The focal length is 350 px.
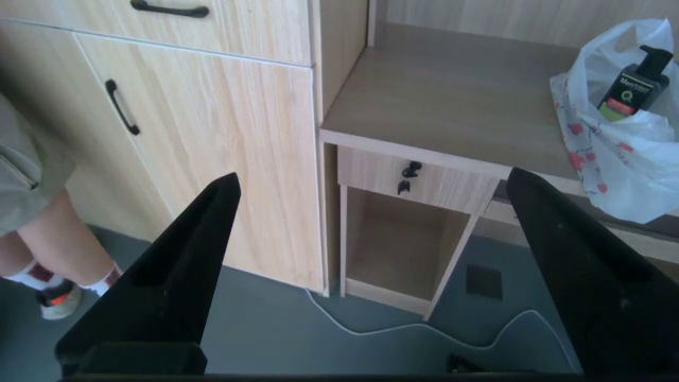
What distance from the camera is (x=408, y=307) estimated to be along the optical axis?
990mm

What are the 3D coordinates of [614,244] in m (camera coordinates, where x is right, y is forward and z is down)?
(0.071, 0.089, 0.011)

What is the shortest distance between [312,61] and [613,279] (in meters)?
0.47

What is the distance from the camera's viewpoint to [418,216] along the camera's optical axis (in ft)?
3.56

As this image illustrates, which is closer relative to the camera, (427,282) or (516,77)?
(516,77)

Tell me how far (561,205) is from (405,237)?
96.0 centimetres

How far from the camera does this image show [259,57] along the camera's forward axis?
0.50 metres

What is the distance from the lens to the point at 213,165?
705 millimetres

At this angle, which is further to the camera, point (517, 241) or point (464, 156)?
point (517, 241)

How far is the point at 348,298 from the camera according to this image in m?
1.05

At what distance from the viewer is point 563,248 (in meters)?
0.10

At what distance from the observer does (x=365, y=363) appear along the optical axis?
3.088ft

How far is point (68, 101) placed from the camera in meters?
0.69

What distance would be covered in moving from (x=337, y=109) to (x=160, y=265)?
54.2cm

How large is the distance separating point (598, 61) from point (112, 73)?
86.0 cm

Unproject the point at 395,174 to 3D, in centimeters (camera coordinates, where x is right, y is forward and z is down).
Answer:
(9.5, 59.7, -4.6)

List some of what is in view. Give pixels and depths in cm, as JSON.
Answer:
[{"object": "bag", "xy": [622, 149], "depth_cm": 44.8}]

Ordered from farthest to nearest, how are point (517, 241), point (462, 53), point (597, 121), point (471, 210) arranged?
point (517, 241), point (462, 53), point (471, 210), point (597, 121)
